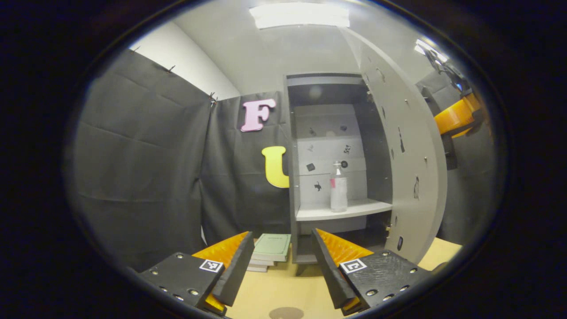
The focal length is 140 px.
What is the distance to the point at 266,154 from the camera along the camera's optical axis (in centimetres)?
99.9

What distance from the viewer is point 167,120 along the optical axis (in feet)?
2.390

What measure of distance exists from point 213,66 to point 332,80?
2271mm

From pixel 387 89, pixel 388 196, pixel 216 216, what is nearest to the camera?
pixel 387 89

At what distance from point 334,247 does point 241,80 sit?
309.7 centimetres

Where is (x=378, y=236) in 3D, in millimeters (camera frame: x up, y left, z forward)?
(-384, -434, 437)

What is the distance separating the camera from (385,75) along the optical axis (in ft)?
0.976

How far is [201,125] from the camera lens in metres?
1.102

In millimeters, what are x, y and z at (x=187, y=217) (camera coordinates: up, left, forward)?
(-464, 685, 774)

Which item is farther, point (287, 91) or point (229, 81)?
point (229, 81)

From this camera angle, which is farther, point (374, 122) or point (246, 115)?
point (246, 115)

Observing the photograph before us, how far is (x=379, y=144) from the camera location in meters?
0.493

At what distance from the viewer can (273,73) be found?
2200 mm

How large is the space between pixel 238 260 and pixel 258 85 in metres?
3.167

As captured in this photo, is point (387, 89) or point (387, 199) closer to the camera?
point (387, 89)

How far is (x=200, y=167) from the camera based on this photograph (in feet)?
3.389

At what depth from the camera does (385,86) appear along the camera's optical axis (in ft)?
1.079

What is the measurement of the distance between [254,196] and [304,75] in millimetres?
895

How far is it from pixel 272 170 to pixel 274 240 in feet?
1.698

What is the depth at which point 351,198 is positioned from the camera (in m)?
0.660

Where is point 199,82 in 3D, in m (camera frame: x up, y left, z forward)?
(1.190, 1.111, 1.370)

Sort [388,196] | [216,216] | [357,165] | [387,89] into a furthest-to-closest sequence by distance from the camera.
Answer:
[216,216]
[357,165]
[388,196]
[387,89]

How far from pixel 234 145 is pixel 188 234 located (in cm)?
86.9
